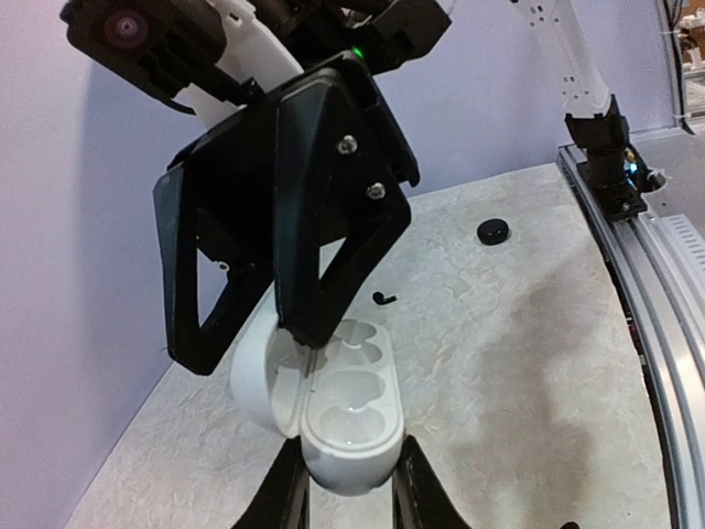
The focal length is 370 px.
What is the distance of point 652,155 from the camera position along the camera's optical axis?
505mm

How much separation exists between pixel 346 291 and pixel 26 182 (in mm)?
633

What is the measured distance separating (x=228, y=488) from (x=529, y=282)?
0.427m

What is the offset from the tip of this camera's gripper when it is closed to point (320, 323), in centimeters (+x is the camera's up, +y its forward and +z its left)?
(3.6, 0.4, 0.8)

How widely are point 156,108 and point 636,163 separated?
3.056 ft

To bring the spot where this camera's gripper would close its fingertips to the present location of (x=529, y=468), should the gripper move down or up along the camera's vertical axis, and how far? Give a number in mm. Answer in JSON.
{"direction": "down", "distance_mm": 116}

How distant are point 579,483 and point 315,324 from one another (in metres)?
0.269

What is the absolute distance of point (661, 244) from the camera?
1.164ft

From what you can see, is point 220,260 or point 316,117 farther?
point 220,260

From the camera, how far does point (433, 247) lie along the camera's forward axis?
0.584 m

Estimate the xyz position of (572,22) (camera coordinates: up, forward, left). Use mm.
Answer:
(282, 331, -265)

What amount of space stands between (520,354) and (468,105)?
1.764 ft

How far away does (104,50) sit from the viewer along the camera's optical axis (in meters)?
0.090

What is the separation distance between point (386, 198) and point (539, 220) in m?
0.470

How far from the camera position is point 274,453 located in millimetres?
371

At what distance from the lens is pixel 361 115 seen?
132mm

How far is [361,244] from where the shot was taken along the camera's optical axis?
0.418 ft

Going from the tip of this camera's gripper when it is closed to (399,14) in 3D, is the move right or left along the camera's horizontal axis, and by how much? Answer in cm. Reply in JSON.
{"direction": "right", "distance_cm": 3.0}

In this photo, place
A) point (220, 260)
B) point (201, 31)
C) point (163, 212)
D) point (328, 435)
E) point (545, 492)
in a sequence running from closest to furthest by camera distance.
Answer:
point (328, 435)
point (201, 31)
point (163, 212)
point (220, 260)
point (545, 492)

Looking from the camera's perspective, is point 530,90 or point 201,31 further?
point 530,90

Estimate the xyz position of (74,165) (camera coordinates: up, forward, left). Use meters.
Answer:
(0.165, 0.527, 0.487)

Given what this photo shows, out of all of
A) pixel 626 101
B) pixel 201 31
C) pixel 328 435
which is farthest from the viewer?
pixel 626 101

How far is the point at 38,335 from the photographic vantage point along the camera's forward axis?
0.431 metres

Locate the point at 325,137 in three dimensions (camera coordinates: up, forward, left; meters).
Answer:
(0.037, 0.108, 0.007)

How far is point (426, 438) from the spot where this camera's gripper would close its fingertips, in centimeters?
26.0

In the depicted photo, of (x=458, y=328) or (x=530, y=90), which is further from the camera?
(x=530, y=90)

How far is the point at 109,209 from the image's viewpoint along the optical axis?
58.8 centimetres
